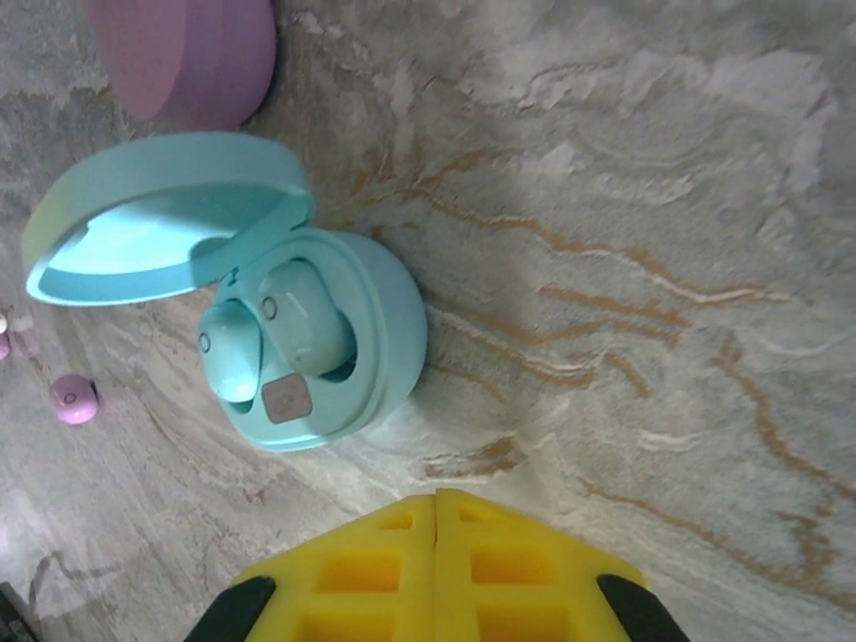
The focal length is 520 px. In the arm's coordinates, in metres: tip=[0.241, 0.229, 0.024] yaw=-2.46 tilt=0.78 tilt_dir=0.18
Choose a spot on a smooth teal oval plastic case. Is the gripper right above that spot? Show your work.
Smooth teal oval plastic case: pixel (158, 217)
Spot straight below the gripper: (467, 501)
Gap right in the picture ≈ -0.041 m
Gap up in the picture ≈ 0.055 m
Picture right, in the arm's axes = (cos(yaw), sin(yaw)) = (cos(-2.46), sin(-2.46)) = (-0.777, -0.630)
Picture up, in the arm's axes = (-sin(yaw), cos(yaw)) = (0.630, -0.777)
Move = gap right * picture right + gap up * picture up = -0.041 * (-0.777, -0.630) + 0.055 * (0.630, -0.777) = (0.067, -0.017) m
New position = tip + move = (0.241, 0.229) + (0.067, -0.017) = (0.308, 0.212) m
Distance to move = sqrt(0.067^2 + (-0.017)^2) = 0.069 m
Lined up (within 0.02 m)? 0.069 >= 0.02, so no
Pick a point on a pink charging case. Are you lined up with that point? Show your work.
Pink charging case: pixel (189, 63)
Spot straight below the gripper: (467, 501)
Gap right in the picture ≈ -0.048 m
Gap up in the picture ≈ 0.087 m
Picture right, in the arm's axes = (cos(yaw), sin(yaw)) = (cos(-2.46), sin(-2.46)) = (-0.777, -0.630)
Picture up, in the arm's axes = (-sin(yaw), cos(yaw)) = (0.630, -0.777)
Move = gap right * picture right + gap up * picture up = -0.048 * (-0.777, -0.630) + 0.087 * (0.630, -0.777) = (0.092, -0.037) m
New position = tip + move = (0.241, 0.229) + (0.092, -0.037) = (0.333, 0.192) m
Distance to move = sqrt(0.092^2 + (-0.037)^2) = 0.099 m
Lined up (within 0.02 m)? 0.099 >= 0.02, so no
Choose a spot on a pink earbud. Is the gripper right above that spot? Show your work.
Pink earbud: pixel (72, 393)
Spot straight below the gripper: (467, 501)
Gap right in the picture ≈ -0.190 m
Gap up in the picture ≈ -0.003 m
Picture right, in the arm's axes = (cos(yaw), sin(yaw)) = (cos(-2.46), sin(-2.46)) = (-0.777, -0.630)
Picture up, in the arm's axes = (-sin(yaw), cos(yaw)) = (0.630, -0.777)
Move = gap right * picture right + gap up * picture up = -0.190 * (-0.777, -0.630) + (-0.003) * (0.630, -0.777) = (0.146, 0.122) m
New position = tip + move = (0.241, 0.229) + (0.146, 0.122) = (0.387, 0.351) m
Distance to move = sqrt(0.146^2 + 0.122^2) = 0.190 m
Lined up (within 0.02 m)? 0.190 >= 0.02, so no
